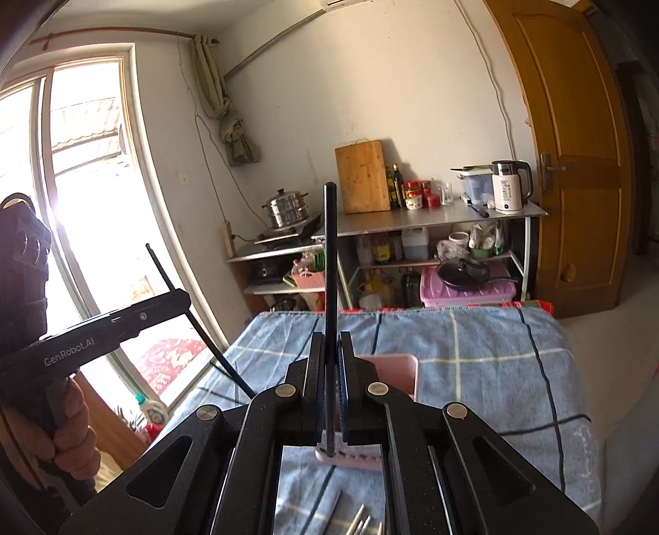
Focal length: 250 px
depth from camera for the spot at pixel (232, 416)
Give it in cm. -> Looks like 7.1cm.
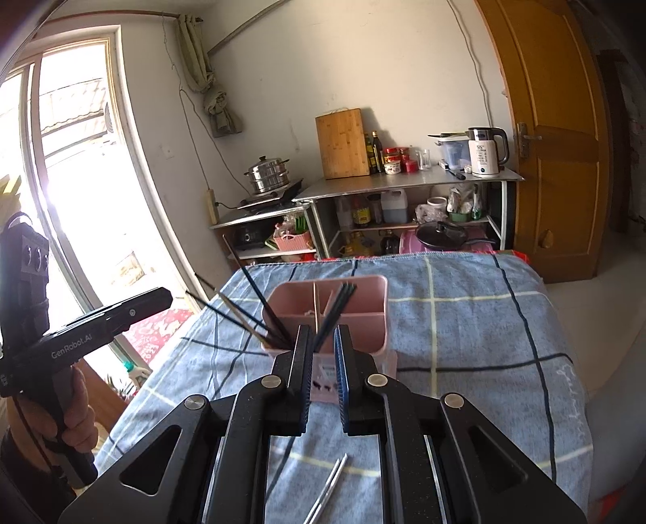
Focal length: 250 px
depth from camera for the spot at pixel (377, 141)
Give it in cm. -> Looks like 135.2cm.
